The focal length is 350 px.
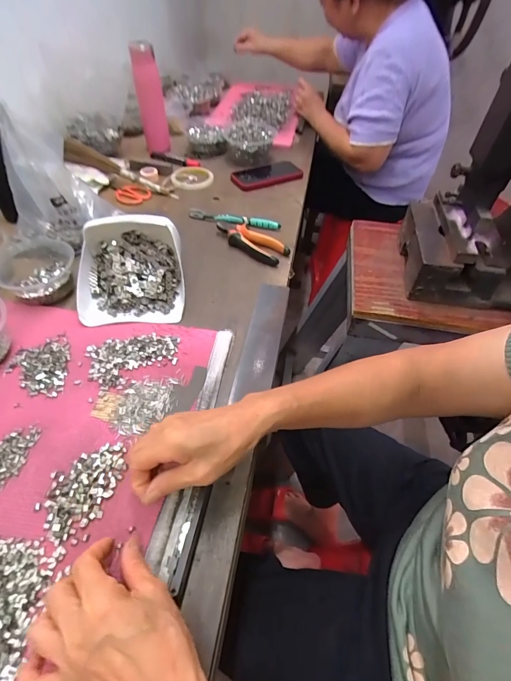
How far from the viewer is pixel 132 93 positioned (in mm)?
911

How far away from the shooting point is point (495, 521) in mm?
252

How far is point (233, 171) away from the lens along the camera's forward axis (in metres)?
0.86

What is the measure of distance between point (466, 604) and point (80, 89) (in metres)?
1.05

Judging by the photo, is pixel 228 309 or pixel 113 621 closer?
pixel 113 621

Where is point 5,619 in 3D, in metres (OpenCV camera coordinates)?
(-0.202, 0.226, 0.282)

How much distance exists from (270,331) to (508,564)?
13.82 inches

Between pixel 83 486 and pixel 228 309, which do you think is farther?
pixel 228 309

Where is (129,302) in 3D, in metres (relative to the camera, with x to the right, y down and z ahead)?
(-0.188, -0.057, 0.519)

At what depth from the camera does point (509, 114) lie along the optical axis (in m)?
0.46

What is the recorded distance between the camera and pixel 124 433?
0.39 m

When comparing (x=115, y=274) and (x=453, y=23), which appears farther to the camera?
(x=453, y=23)

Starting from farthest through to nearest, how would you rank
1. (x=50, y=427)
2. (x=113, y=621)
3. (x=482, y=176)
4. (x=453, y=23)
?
1. (x=453, y=23)
2. (x=482, y=176)
3. (x=50, y=427)
4. (x=113, y=621)

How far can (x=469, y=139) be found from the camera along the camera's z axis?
5.627ft

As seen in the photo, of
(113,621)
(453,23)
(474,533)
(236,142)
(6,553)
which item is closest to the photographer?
(113,621)

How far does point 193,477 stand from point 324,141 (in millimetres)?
1138

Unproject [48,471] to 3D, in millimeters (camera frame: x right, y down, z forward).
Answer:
(-216, 137, 363)

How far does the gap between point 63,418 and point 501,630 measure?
0.43m

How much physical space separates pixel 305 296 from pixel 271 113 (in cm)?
73.5

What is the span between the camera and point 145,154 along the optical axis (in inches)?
36.10

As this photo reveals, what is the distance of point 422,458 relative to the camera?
1.803 feet

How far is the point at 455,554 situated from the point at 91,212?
712mm

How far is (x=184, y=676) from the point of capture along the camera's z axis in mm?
227
